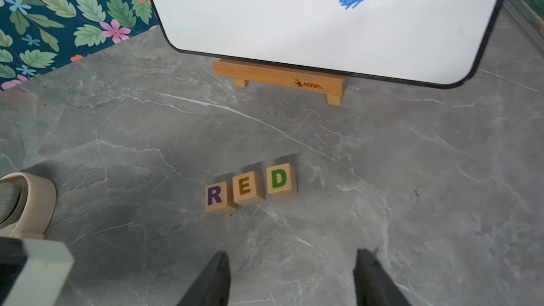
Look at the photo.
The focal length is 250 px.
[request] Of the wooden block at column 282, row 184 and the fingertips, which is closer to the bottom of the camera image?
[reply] The fingertips.
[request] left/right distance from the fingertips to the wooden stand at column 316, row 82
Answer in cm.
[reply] Right by 3.7 centimeters.
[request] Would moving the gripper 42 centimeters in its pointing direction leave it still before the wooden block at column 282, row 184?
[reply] No.
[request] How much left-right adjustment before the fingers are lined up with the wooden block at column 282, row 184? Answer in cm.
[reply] Left by 0.5 centimeters.
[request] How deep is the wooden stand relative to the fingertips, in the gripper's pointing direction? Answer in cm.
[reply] 23.2 centimeters.
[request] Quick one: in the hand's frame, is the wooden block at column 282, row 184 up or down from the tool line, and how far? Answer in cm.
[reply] Down by 10.4 centimeters.
